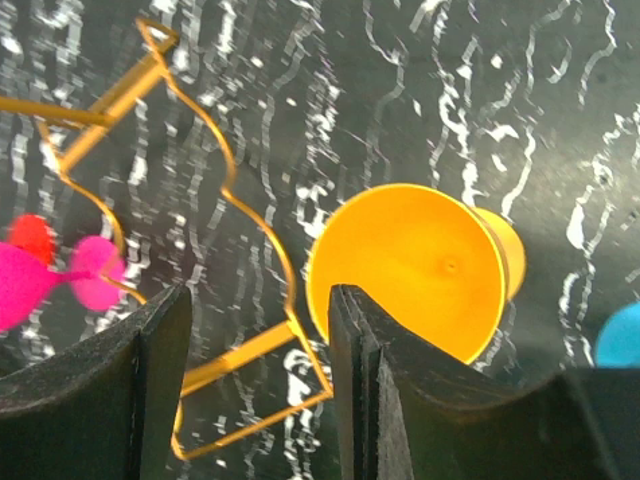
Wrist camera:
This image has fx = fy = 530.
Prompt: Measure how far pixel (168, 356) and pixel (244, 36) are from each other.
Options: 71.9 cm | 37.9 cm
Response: 37.9 cm

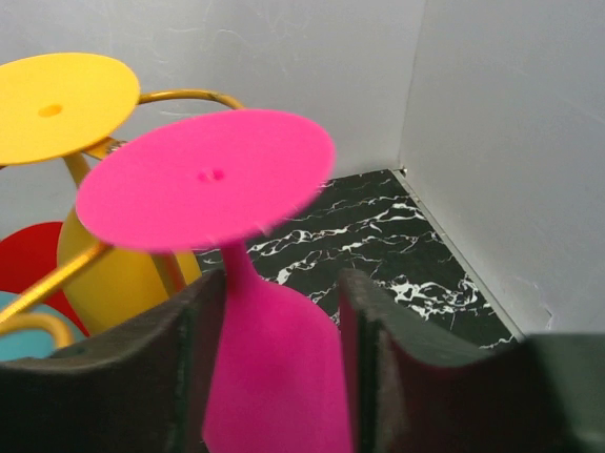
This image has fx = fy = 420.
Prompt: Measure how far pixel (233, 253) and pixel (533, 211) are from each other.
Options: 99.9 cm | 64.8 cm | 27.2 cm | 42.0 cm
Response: 42.0 cm

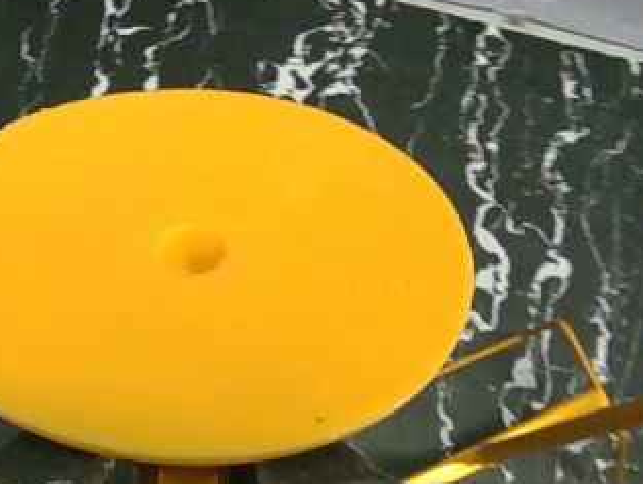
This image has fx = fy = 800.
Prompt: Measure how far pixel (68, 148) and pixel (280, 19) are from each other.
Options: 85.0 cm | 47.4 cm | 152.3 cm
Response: 47.4 cm

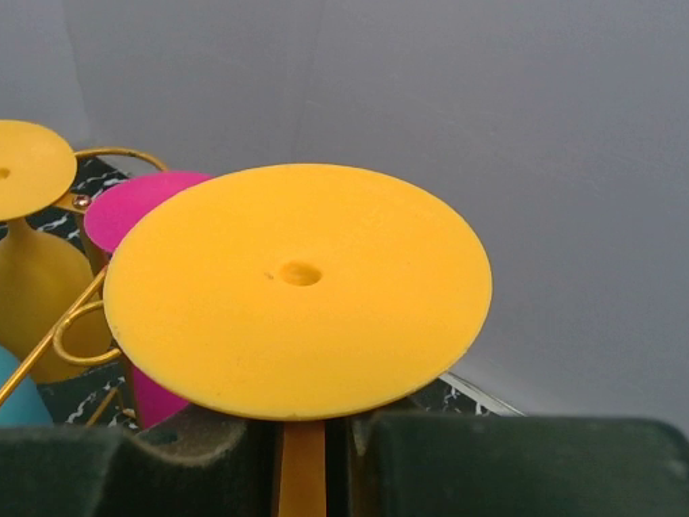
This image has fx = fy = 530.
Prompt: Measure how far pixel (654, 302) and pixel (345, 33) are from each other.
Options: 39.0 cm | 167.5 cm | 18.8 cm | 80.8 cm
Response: 39.0 cm

